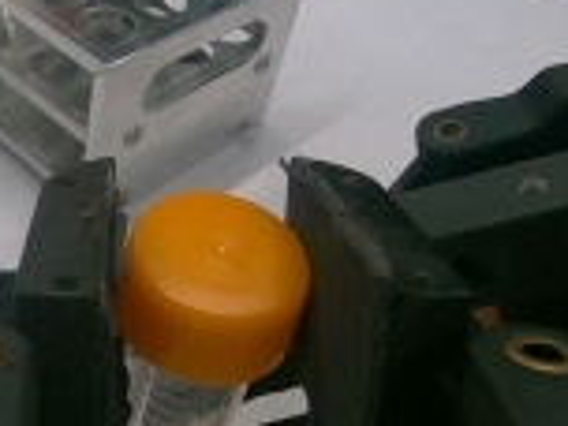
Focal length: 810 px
Q1. Which of the spot at pixel 308,222 and the spot at pixel 528,263 is at the front, depth-wise?
A: the spot at pixel 528,263 B: the spot at pixel 308,222
A1. B

Q2. Which of the spot at pixel 353,106 and the spot at pixel 338,188 is at the front, depth-wise?
A: the spot at pixel 353,106 B: the spot at pixel 338,188
A2. B

Q3. Which of the spot at pixel 435,72 and the spot at pixel 308,270 is at the front, depth-wise?
A: the spot at pixel 435,72 B: the spot at pixel 308,270
A3. B

Q4. Find the distance between the spot at pixel 528,263 and the spot at pixel 42,252.
A: 4.5 cm B: 7.4 cm
A4. B

Q5. Please report the distance between the lens and the spot at pixel 42,252.
A: 13.9 cm B: 7.9 cm C: 24.3 cm D: 4.5 cm
A5. B

